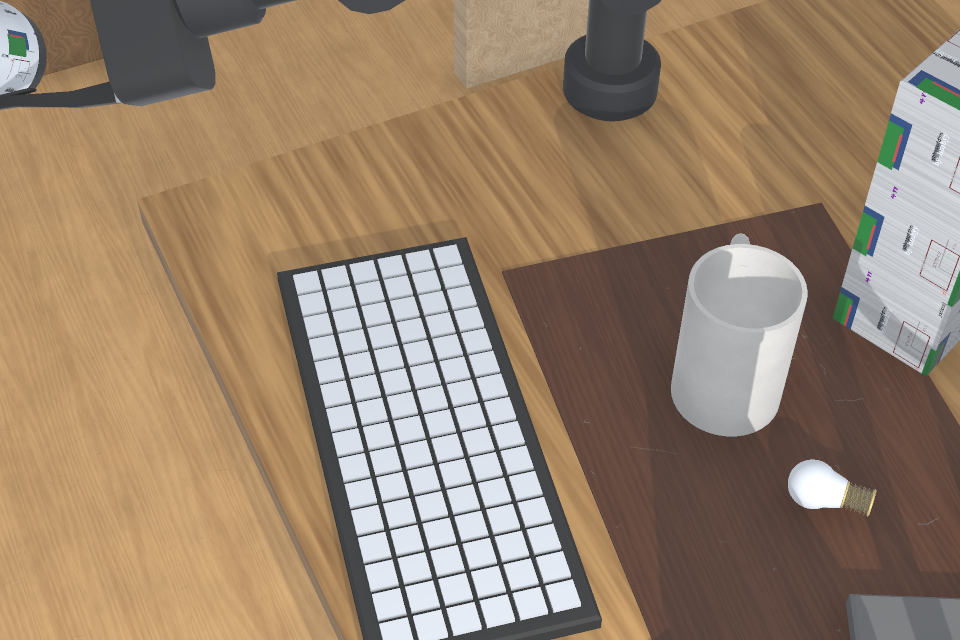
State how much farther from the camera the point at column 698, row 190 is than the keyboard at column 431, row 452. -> ~16.6 cm
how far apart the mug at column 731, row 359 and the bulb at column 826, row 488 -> ~9.3 cm
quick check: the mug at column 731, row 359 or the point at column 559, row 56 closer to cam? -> The mug at column 731, row 359
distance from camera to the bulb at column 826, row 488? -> ~87.4 cm
